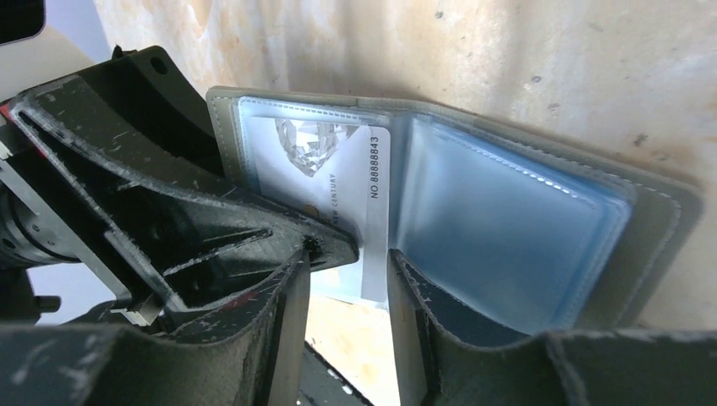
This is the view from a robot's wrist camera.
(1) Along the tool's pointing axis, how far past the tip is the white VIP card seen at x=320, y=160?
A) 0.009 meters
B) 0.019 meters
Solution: B
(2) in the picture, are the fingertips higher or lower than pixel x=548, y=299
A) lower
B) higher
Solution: B
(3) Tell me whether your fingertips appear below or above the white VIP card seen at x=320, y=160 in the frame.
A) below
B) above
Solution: A
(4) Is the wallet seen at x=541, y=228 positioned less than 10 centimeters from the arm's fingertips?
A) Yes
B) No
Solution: A
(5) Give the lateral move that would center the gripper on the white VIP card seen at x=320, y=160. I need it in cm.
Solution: Left: 1.0 centimeters
